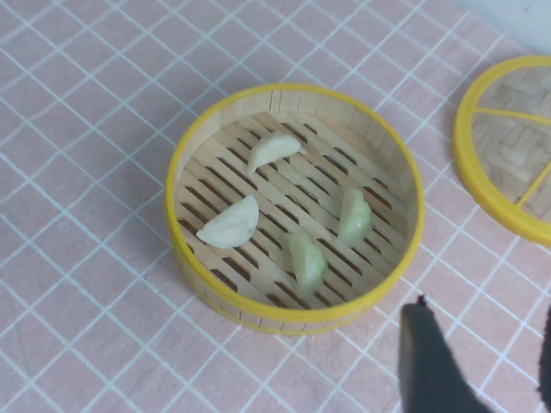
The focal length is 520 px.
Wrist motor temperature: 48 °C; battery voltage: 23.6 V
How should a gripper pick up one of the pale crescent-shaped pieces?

Pinch it gently across its narrow sides

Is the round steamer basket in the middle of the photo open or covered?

Open, with its lid off

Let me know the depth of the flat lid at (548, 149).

Looks like 0.520 m.

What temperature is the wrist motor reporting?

The wrist motor is reporting 48 °C.

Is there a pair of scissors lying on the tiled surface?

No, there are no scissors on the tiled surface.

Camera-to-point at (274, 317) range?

0.409 m, roughly.

